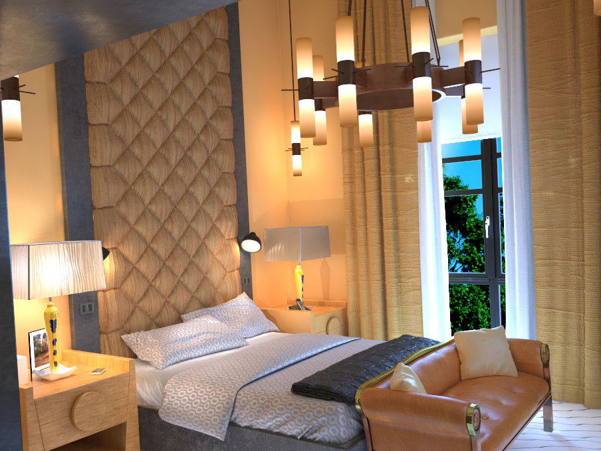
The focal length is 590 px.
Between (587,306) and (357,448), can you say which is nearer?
(357,448)

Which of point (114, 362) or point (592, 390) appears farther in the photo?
point (592, 390)

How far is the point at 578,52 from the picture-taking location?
173 inches

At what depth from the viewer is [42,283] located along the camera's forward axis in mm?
3210

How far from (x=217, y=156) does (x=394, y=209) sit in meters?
1.64

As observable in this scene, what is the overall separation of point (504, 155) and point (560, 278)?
1049 millimetres

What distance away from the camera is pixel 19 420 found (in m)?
2.39

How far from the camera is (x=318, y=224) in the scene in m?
5.90

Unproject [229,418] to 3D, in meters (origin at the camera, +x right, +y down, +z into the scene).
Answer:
(-0.41, 1.10, 3.33)

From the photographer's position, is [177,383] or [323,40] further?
[323,40]

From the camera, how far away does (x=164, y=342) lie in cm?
416

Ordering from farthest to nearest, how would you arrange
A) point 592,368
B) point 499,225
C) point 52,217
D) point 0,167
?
point 499,225 > point 592,368 > point 52,217 > point 0,167

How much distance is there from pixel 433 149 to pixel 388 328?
1.63 m

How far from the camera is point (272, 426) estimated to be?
3199mm

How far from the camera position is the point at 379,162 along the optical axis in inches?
210

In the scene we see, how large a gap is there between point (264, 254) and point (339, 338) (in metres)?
1.28

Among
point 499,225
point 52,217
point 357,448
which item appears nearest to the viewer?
point 357,448

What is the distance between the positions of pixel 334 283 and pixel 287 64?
227 centimetres

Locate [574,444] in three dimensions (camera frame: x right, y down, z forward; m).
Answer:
(1.71, 1.37, 3.68)

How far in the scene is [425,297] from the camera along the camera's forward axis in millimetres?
5103

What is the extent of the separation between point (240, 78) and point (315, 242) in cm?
167

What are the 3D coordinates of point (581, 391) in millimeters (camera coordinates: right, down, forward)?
(2117, 1251, 4434)

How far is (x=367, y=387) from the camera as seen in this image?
3088mm
